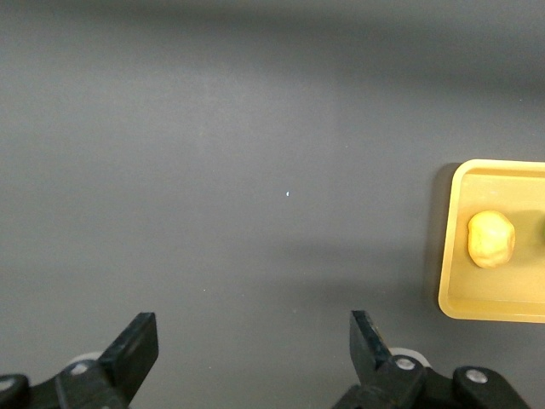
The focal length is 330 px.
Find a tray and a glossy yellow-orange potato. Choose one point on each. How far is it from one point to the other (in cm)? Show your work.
Tray: at (507, 291), depth ≈ 56.7 cm
Glossy yellow-orange potato: at (490, 240), depth ≈ 50.5 cm
Gap in the image plane ≈ 11.8 cm
Depth gap = 56.7 − 50.5 = 6.2 cm
Total distance = √(gap in the image plane² + depth gap²) = √(11.8² + 6.2²) = 13.3 cm
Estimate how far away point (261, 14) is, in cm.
51.5
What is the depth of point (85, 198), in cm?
55.3
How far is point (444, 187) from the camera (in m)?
0.547
